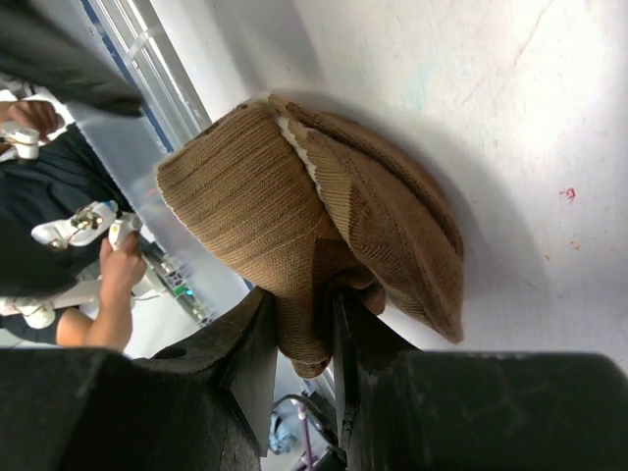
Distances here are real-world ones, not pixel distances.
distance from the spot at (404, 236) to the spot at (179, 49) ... 0.138m.
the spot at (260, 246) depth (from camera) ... 0.115m.
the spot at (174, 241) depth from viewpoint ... 0.538m.
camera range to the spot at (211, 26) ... 0.134m.
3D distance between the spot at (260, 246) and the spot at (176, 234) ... 0.402m.
